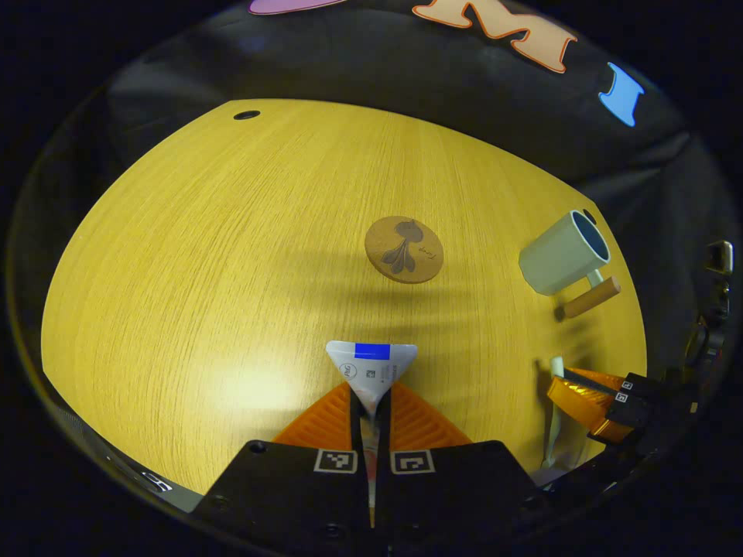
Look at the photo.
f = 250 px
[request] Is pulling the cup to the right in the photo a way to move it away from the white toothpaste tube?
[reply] yes
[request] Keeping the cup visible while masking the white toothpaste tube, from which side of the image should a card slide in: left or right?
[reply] left
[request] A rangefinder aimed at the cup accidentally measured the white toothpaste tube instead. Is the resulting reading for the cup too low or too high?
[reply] too low
